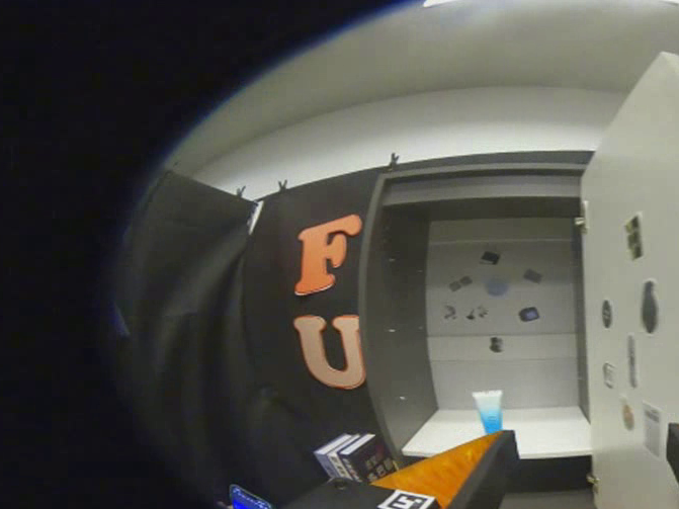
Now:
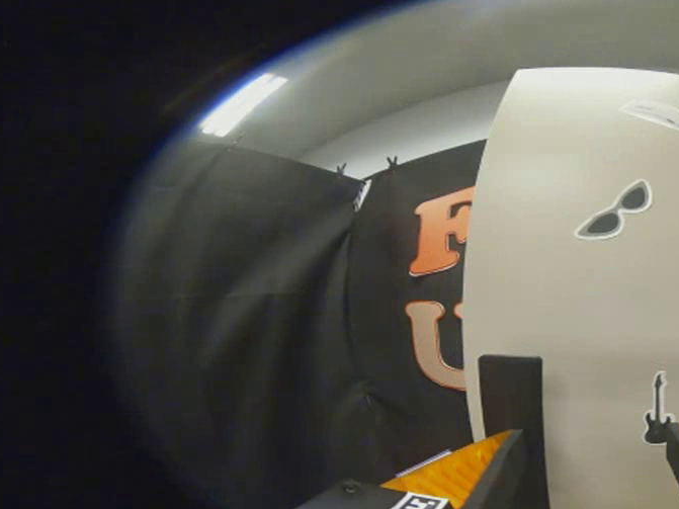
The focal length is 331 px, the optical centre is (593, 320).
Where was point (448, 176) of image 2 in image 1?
[327, 205]
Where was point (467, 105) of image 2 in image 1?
[346, 128]
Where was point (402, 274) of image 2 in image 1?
[289, 294]
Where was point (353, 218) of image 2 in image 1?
[247, 240]
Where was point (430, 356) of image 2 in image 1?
[317, 362]
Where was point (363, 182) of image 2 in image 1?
[256, 204]
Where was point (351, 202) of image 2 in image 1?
[245, 225]
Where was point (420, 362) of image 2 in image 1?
[310, 367]
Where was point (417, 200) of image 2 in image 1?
[301, 226]
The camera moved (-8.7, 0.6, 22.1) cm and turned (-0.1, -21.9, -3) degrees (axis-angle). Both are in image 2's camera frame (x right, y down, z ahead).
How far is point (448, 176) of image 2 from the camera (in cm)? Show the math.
In image 1: (327, 205)
Lens distortion: too large to triangulate
Depth by eye ≈ 96.4 cm
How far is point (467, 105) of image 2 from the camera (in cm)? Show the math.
In image 1: (346, 128)
Lens distortion: too large to triangulate
Depth by eye ≈ 140.9 cm
